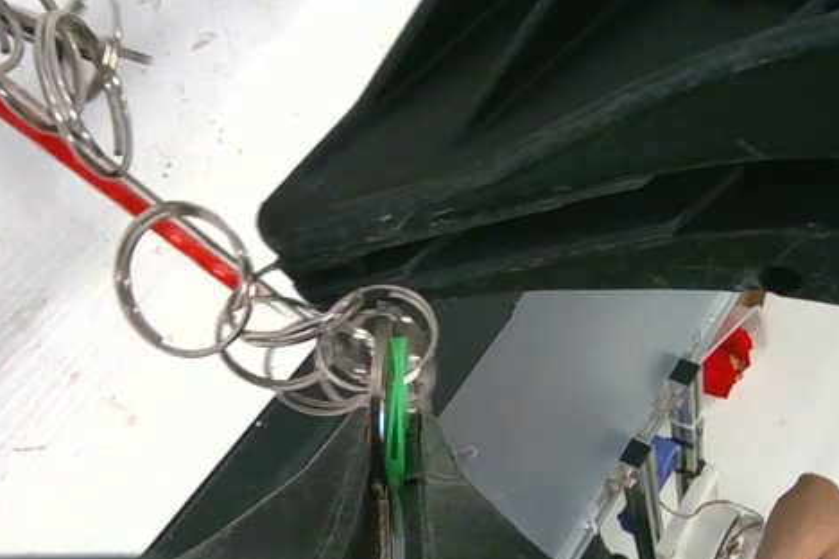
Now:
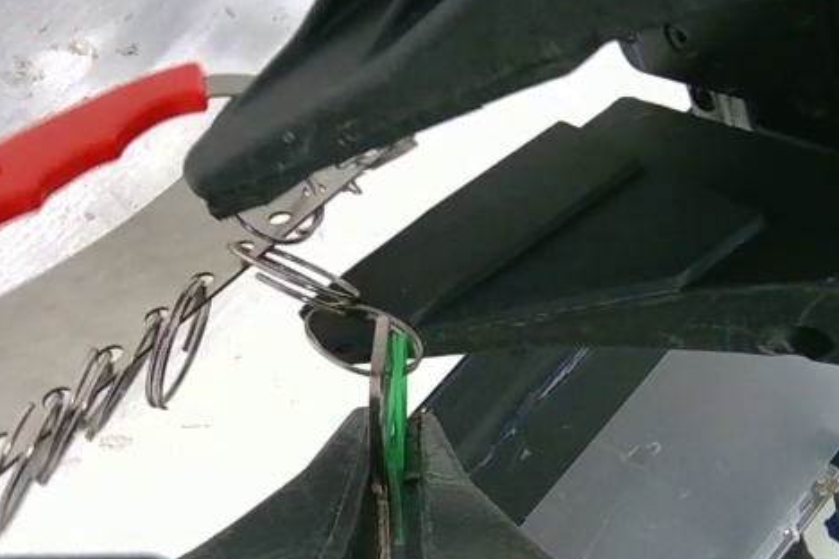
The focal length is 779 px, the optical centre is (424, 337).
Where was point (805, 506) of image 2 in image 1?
[601, 500]
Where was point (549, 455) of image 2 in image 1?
hidden
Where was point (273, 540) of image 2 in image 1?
on the gripper
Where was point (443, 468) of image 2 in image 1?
on the gripper
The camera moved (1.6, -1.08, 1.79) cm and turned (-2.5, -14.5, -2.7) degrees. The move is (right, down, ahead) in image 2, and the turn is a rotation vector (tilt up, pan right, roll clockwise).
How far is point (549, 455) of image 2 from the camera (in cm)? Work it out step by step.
Match in image 1: hidden, so can't triangulate
Depth by eye ≈ 44.8 cm
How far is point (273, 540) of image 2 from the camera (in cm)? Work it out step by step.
Match in image 1: it moves with the camera, so can't triangulate
Depth by eye ≈ 8.3 cm
